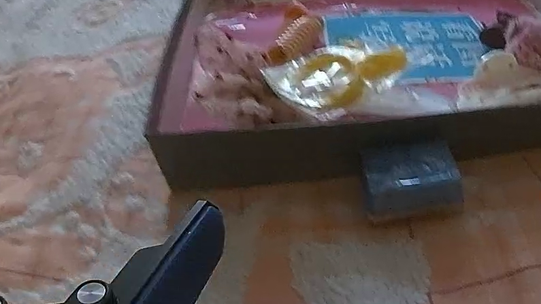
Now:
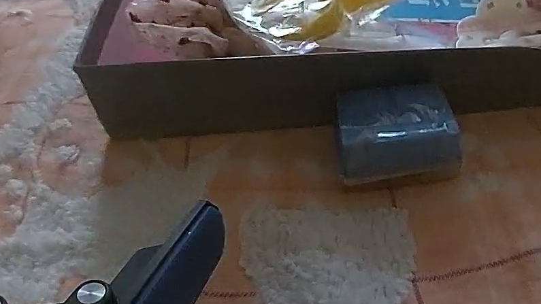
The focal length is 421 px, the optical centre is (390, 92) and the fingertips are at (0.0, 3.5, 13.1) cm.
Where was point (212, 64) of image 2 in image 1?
[263, 131]
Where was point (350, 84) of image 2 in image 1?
[373, 142]
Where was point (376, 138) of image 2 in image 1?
[395, 184]
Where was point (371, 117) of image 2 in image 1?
[391, 168]
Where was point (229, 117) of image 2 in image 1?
[275, 171]
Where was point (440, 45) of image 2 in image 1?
[445, 107]
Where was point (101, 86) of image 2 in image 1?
[164, 149]
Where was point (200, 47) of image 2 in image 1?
[251, 117]
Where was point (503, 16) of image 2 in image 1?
[497, 77]
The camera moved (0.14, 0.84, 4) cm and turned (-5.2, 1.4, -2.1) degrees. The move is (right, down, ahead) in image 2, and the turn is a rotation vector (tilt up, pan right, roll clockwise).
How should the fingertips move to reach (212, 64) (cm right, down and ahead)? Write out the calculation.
Match in image 1: (263, 131)
Lens distortion: too large to triangulate
Depth ≈ 13.3 cm
Right of the camera ≈ -6.0 cm
Down from the camera ≈ -1.0 cm
From the fingertips = (right, down, depth) - fingertips = (-6.0, -1.0, 13.3) - (0.0, 3.5, 13.1) = (-6.0, -4.5, 0.2) cm
Between the fingers? no
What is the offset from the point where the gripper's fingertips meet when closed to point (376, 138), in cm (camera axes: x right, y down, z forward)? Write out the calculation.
Match in image 1: (395, 184)
Lens distortion: small
Corrected for the turn = (395, 184) rotated by (5.2, -1.4, 2.1) degrees = (382, 145)
Parallax in y = 145 - 138 = 7 px, too small to triangulate
Depth ≈ 13.8 cm
Right of the camera = (x - centre x) * depth / focal length = (376 - 390) * 13.8 / 421 = -0.5 cm
Down from the camera = (y - centre y) * depth / focal length = (138 - 92) * 13.8 / 421 = 1.5 cm
From the fingertips = (right, down, depth) - fingertips = (-0.5, 1.5, 13.8) - (0.0, 3.5, 13.1) = (-0.5, -2.0, 0.7) cm
Between the fingers? maybe
